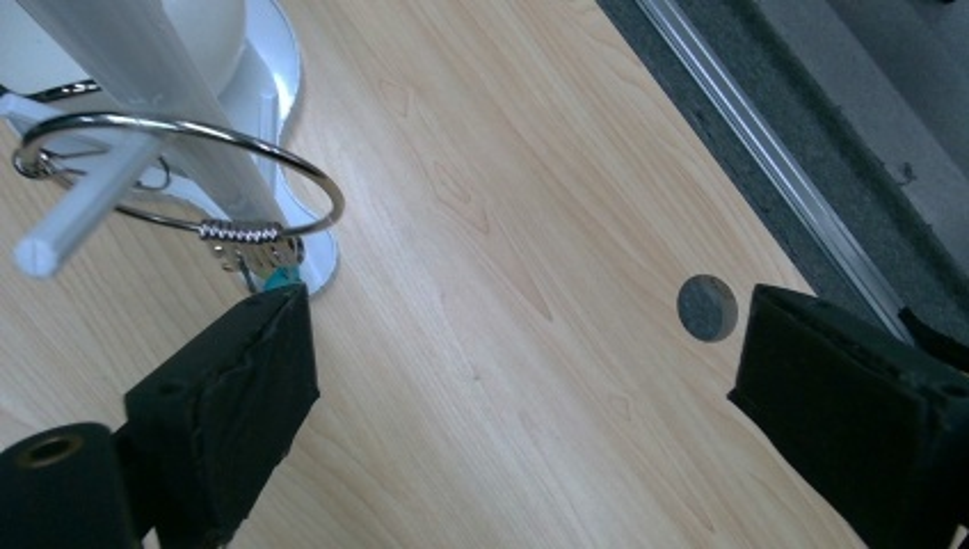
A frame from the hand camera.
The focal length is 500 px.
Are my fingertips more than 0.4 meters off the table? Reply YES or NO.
NO.

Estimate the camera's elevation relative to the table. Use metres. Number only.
0.314

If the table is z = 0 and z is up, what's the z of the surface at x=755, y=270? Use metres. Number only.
0.000

